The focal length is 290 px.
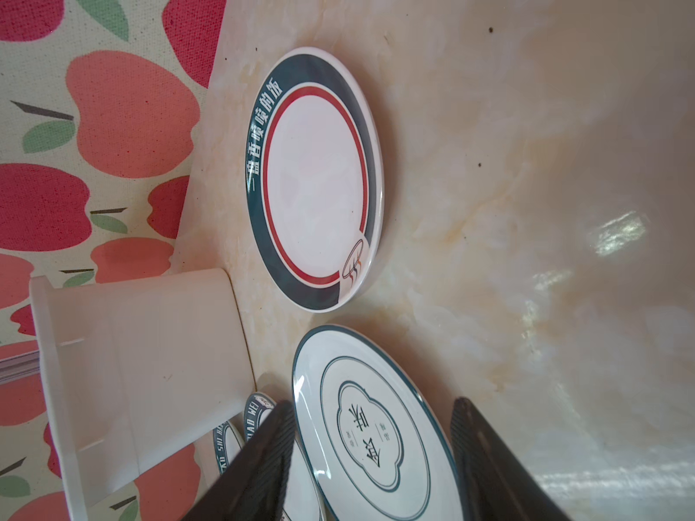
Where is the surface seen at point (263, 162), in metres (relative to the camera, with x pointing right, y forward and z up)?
(-0.078, 0.282, 0.088)

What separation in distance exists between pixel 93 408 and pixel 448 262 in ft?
1.14

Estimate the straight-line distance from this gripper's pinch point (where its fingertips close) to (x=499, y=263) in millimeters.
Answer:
92

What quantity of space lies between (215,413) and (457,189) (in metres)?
0.37

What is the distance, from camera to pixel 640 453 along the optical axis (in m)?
0.11

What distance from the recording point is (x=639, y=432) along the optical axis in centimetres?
10.7

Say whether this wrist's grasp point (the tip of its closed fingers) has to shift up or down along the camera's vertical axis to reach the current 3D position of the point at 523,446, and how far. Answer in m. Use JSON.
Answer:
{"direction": "down", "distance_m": 0.042}

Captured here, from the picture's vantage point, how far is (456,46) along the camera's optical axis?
0.14 meters

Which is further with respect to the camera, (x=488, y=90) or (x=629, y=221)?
(x=488, y=90)

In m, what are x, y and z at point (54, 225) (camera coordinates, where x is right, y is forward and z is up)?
(-0.449, 0.492, 0.052)

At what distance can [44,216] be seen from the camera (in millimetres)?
472

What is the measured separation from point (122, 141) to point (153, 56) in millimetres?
128

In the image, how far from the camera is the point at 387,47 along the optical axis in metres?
0.17

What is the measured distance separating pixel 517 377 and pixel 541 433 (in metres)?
0.03

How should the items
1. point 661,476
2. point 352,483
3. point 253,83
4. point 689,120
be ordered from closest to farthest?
1. point 689,120
2. point 661,476
3. point 352,483
4. point 253,83

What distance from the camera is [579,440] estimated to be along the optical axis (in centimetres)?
12.4

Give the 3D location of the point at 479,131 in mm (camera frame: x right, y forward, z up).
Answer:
(65, 135, 59)

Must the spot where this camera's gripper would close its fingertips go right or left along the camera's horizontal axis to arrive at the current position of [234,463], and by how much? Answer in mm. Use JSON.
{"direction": "left", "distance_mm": 33}

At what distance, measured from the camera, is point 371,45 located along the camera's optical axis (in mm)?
176

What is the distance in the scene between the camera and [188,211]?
0.53 meters

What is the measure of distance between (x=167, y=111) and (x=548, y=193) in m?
0.46

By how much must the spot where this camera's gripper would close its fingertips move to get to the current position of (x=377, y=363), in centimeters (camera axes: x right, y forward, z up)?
(1.4, 10.5, -1.9)

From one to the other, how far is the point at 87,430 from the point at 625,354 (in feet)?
1.32

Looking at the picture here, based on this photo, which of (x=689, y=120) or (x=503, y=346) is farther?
(x=503, y=346)

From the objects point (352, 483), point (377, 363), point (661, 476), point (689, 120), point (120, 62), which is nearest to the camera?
point (689, 120)

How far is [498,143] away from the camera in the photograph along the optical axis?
0.13m

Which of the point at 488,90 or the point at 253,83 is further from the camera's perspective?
the point at 253,83
